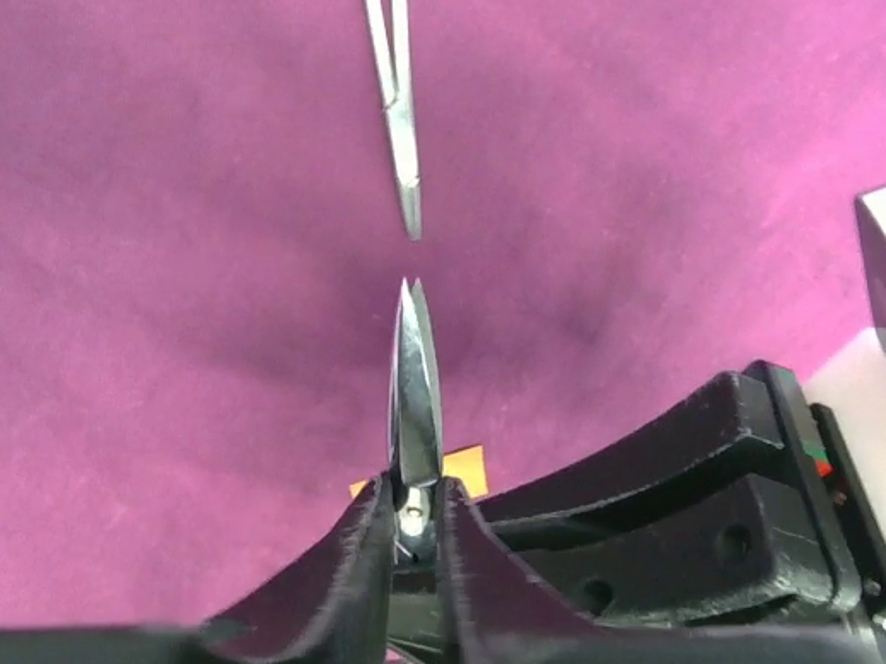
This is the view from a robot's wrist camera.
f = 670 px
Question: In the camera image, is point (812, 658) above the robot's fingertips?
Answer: No.

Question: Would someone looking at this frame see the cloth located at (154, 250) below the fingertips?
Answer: No.

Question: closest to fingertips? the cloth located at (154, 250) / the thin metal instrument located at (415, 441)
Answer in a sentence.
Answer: Relative to the fingertips, the closer of the cloth and the thin metal instrument located at (415, 441) is the thin metal instrument.

